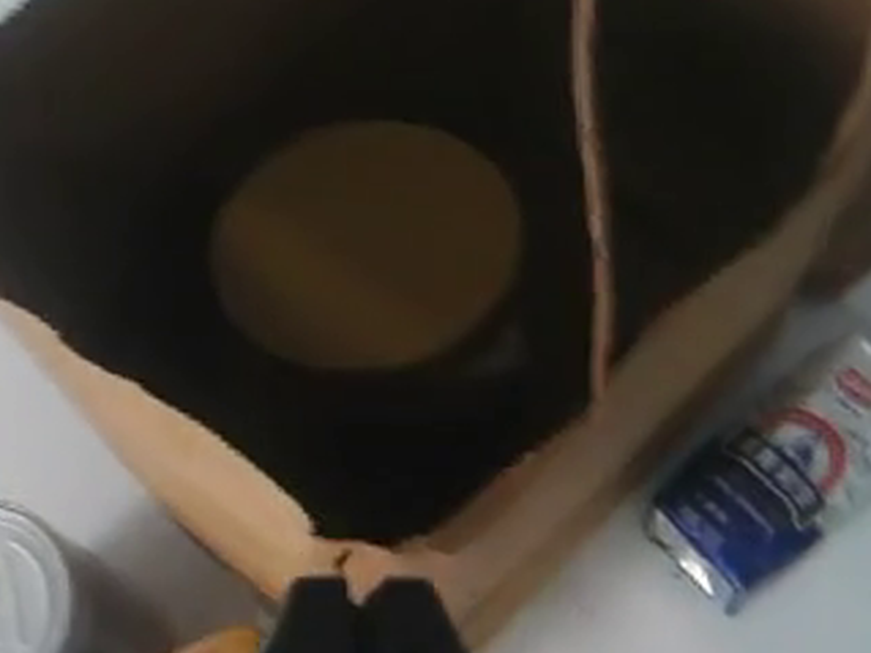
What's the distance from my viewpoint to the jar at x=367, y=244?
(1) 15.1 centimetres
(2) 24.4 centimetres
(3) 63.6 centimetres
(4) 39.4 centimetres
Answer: 4
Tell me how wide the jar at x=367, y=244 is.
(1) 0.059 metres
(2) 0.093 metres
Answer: 2
